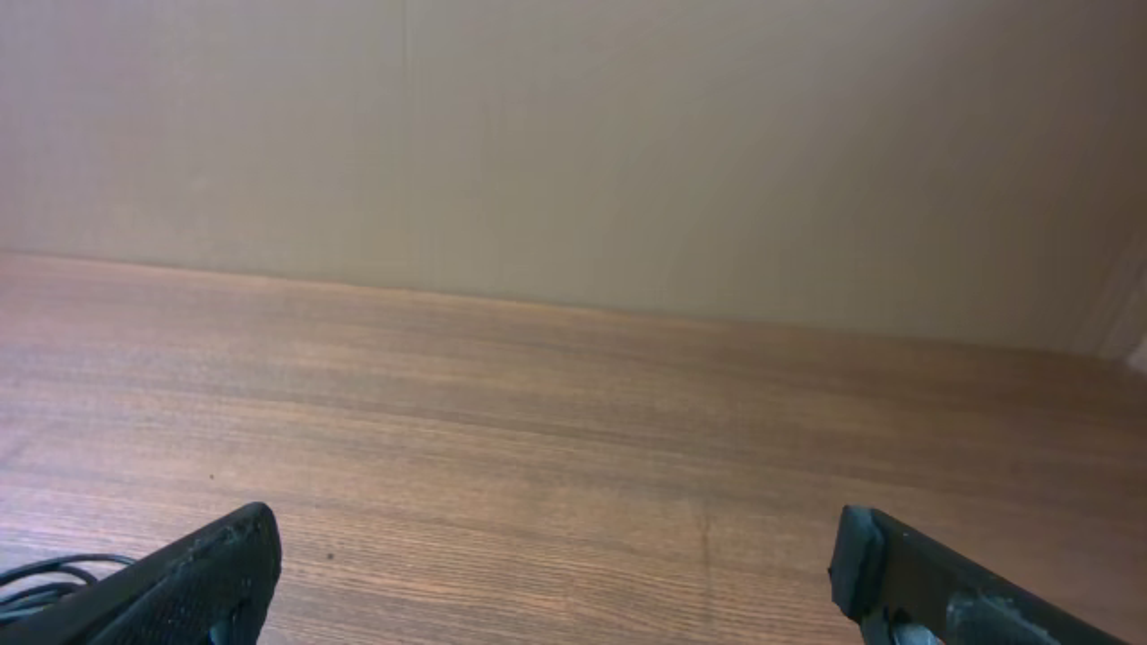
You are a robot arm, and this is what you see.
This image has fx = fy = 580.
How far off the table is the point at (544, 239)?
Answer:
about 0.070 m
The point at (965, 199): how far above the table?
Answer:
about 0.149 m
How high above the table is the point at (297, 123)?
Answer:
about 0.170 m
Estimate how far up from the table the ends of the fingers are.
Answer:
about 0.187 m
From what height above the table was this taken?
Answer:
about 0.260 m
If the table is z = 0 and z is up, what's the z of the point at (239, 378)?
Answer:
about 0.000 m
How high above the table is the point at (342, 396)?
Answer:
about 0.000 m
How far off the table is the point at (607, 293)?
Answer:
about 0.016 m
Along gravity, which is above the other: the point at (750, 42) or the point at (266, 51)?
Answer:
the point at (750, 42)
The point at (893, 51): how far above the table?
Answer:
about 0.272 m
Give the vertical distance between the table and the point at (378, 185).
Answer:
about 0.113 m
